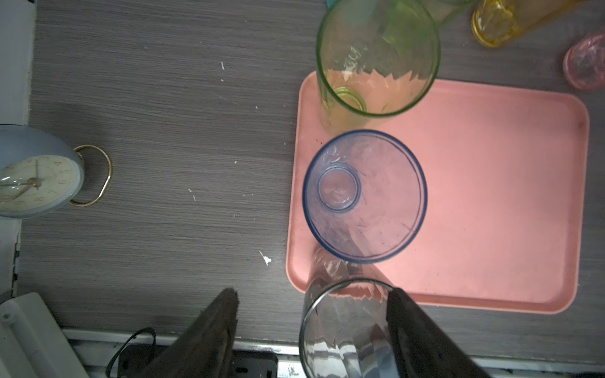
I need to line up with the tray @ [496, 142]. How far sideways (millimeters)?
Maybe 256mm to the right.
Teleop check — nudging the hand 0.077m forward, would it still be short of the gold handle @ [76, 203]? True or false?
True.
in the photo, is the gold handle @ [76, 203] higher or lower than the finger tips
In the photo, the gold handle @ [76, 203] appears higher than the finger tips.
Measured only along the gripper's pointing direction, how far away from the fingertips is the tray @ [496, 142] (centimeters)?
21.3cm forward.
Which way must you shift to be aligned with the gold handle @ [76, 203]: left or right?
I'd say left.
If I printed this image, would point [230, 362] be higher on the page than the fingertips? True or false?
False.
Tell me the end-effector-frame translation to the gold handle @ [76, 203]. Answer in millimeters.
Shift 298mm to the left, 58mm down and 173mm forward.
